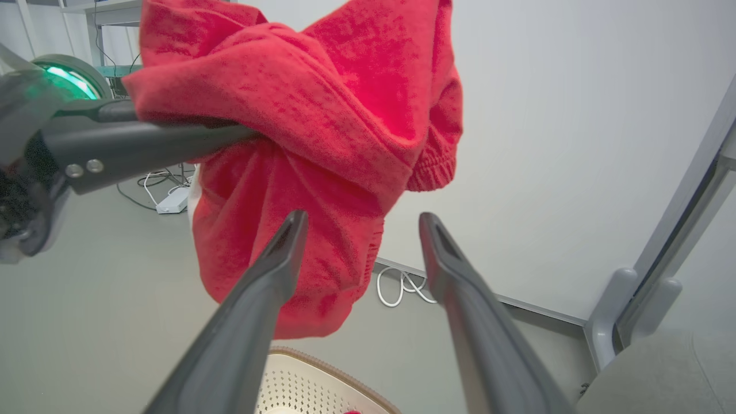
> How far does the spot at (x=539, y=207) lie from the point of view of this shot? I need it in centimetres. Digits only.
58.3
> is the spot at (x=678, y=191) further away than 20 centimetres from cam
yes
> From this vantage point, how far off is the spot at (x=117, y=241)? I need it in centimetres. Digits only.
94.5
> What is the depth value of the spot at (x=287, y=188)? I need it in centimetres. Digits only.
11.5
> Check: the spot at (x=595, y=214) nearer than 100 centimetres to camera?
yes
